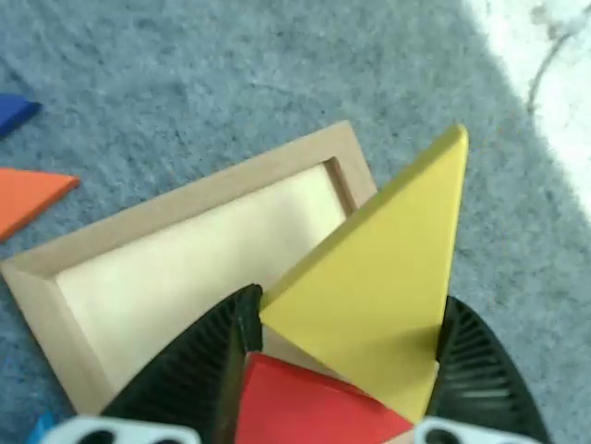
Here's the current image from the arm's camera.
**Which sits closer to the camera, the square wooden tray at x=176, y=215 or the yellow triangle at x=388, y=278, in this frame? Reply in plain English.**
Checking the square wooden tray at x=176, y=215 against the yellow triangle at x=388, y=278, the one with less depth is the yellow triangle.

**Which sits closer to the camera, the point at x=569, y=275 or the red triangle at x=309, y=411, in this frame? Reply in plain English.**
Checking the point at x=569, y=275 against the red triangle at x=309, y=411, the one with less depth is the red triangle at x=309, y=411.

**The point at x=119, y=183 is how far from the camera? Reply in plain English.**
Seen from the camera, the point at x=119, y=183 lies at a depth of 14.1cm.

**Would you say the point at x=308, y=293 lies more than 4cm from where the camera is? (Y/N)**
Y

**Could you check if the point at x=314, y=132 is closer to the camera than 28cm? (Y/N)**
Y

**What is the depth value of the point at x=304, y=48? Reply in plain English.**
In this image, the depth of the point at x=304, y=48 is roughly 15.1cm.

